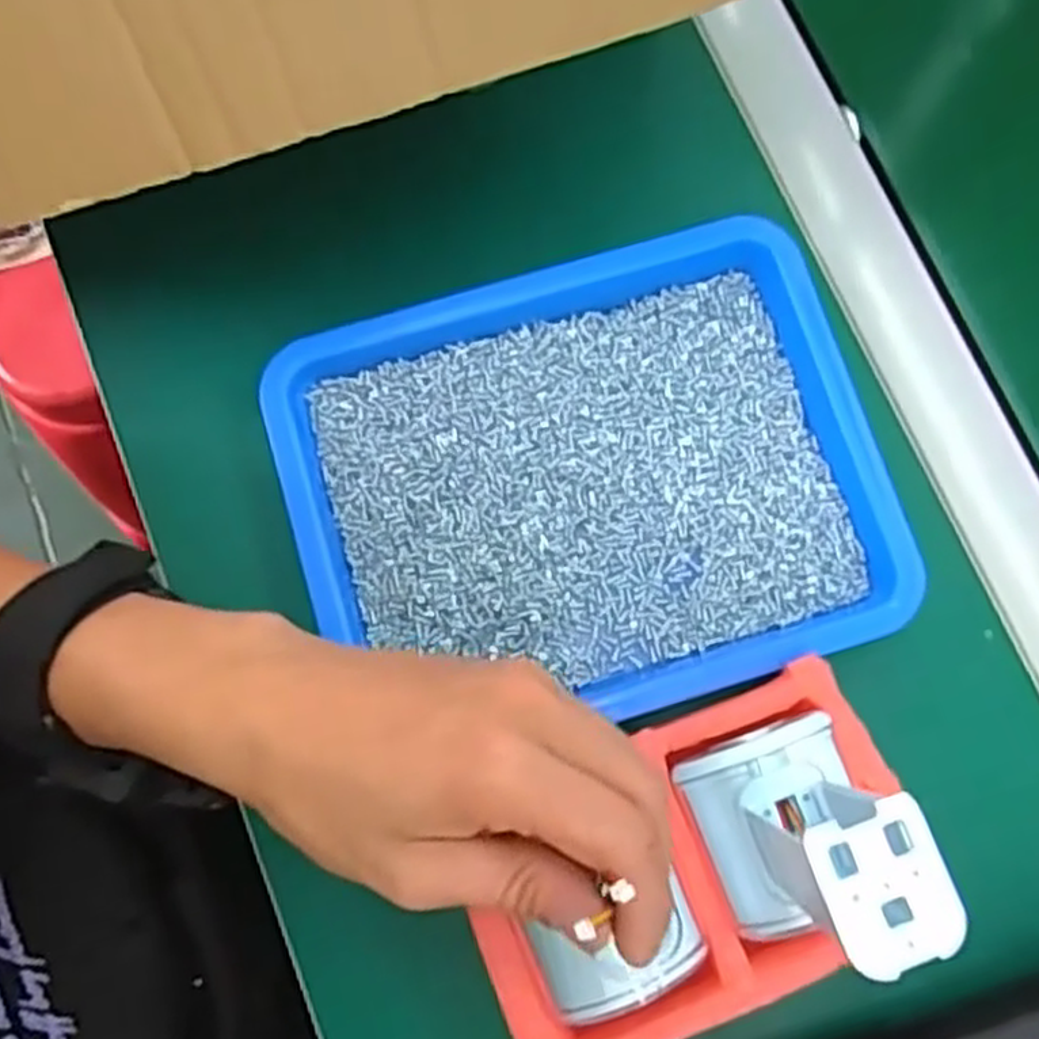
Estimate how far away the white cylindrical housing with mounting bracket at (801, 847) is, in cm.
26.0
